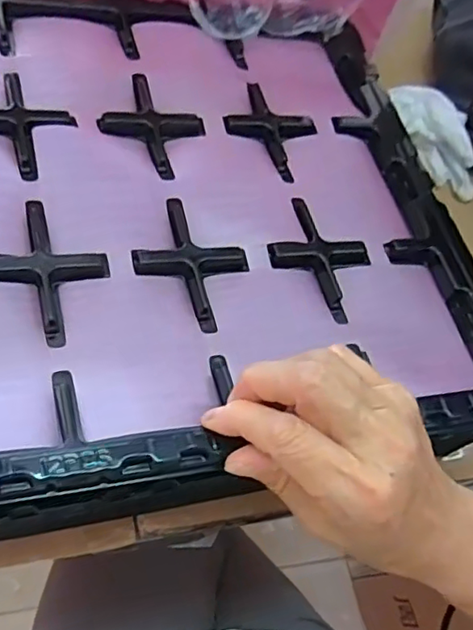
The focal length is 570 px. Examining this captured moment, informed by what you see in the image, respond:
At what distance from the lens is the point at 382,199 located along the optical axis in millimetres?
415

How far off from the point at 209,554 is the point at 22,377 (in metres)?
0.328

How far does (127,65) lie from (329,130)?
0.143 metres

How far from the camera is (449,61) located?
0.559 m

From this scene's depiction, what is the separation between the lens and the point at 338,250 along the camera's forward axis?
0.363 meters

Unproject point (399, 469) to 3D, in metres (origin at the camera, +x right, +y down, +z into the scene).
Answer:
(0.066, 0.066, 0.243)

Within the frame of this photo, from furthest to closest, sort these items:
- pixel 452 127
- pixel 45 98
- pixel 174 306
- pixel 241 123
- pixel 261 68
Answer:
pixel 452 127 → pixel 261 68 → pixel 241 123 → pixel 45 98 → pixel 174 306

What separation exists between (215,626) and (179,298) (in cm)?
35.8

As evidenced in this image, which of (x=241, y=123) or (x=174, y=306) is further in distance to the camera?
(x=241, y=123)

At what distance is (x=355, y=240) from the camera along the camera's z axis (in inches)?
14.69

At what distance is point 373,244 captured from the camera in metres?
0.381

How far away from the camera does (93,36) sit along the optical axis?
1.334 feet

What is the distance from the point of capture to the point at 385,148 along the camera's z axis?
1.421 ft

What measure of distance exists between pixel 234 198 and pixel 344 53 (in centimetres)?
17.8

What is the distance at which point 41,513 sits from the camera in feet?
1.010

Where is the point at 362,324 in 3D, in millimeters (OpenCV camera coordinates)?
(71, 8, 352)

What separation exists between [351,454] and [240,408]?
2.04 inches

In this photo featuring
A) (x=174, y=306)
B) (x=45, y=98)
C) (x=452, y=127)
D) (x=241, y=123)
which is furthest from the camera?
(x=452, y=127)

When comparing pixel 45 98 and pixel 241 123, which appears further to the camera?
pixel 241 123

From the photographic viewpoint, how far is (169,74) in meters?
0.405

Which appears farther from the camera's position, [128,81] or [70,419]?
[128,81]

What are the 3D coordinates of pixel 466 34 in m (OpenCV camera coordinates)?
(0.186, -0.230, 0.554)

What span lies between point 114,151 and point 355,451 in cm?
22.8
